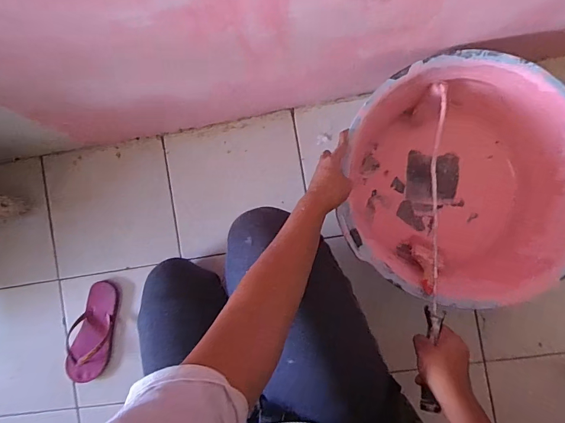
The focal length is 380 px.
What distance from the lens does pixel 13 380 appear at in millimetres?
992

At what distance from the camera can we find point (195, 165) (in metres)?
0.873

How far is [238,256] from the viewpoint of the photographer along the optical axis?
22.73 inches

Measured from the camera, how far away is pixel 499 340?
33.16 inches

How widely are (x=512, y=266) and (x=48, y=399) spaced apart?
1.238 metres

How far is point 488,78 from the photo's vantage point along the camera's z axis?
689mm

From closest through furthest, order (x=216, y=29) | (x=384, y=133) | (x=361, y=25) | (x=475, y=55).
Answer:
(x=216, y=29) < (x=361, y=25) < (x=475, y=55) < (x=384, y=133)

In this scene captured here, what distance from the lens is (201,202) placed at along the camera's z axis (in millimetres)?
874

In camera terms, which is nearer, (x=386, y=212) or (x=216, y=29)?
(x=216, y=29)

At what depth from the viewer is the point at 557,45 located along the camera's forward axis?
0.810 meters

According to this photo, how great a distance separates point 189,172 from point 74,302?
1.438ft

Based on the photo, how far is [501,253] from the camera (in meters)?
0.804

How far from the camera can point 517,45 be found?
2.659ft

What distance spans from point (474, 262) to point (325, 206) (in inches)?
18.11

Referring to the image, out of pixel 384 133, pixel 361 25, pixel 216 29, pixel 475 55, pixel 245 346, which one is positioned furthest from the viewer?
pixel 384 133

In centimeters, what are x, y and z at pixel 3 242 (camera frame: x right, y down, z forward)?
(-69.3, 7.7, 91.5)

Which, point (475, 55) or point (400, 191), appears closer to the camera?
point (475, 55)

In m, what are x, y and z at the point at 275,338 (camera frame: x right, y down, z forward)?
(-0.007, 0.133, 0.401)

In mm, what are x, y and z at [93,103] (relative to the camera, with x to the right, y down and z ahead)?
(-427, -244, 846)

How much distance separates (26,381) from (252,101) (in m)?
0.974

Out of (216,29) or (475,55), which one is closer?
(216,29)

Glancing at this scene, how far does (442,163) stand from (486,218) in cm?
14.8

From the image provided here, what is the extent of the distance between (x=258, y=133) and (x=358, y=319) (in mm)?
478
